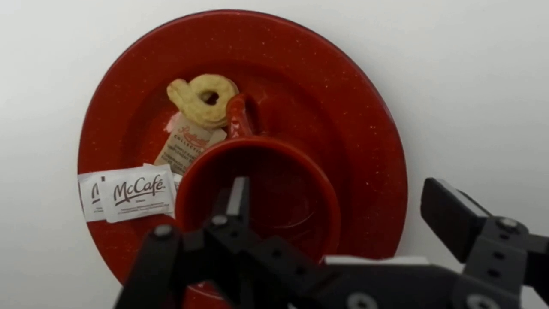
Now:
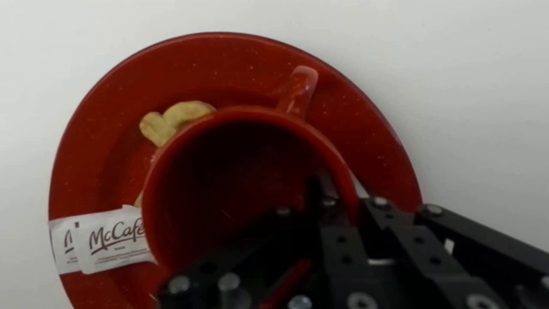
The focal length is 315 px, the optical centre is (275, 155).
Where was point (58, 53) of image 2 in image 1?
[86, 24]
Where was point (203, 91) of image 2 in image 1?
[219, 63]
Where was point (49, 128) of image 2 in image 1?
[76, 93]
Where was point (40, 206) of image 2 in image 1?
[68, 163]
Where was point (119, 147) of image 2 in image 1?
[141, 111]
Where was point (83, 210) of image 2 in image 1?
[109, 166]
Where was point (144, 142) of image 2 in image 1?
[166, 106]
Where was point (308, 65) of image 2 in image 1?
[313, 43]
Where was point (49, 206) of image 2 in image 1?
[79, 161]
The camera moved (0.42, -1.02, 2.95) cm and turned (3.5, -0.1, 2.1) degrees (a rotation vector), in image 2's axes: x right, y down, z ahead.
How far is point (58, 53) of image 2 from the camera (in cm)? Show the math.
Same point in image 1: (86, 24)
Lens distortion: small
With the camera's turn undone = (86, 24) rotated by (-3.5, 0.1, -2.1) degrees = (87, 53)
Parallax in x = 87 - 58 = 29 px
Pixels from centre = 87 - 275 = -188 px
Depth = (focal length * move right - pixels from centre * move ahead) / parallax = (315 * 0.42 - (-188) * 2.95) / 29 = (132.3 - (-554.6)) / 29 = 686.9 / 29 = 23.7 cm
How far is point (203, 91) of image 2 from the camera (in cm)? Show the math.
Same point in image 1: (219, 63)
Lens distortion: small
With the camera's turn undone = (219, 63) rotated by (-3.5, 0.1, -2.1) degrees = (217, 86)
Parallax in x = 217 - 203 = 14 px
Pixels from centre = 217 - 275 = -58 px
Depth = (focal length * move right - pixels from centre * move ahead) / parallax = (315 * 0.42 - (-58) * 2.95) / 14 = (132.3 - (-171.1)) / 14 = 303.4 / 14 = 21.7 cm
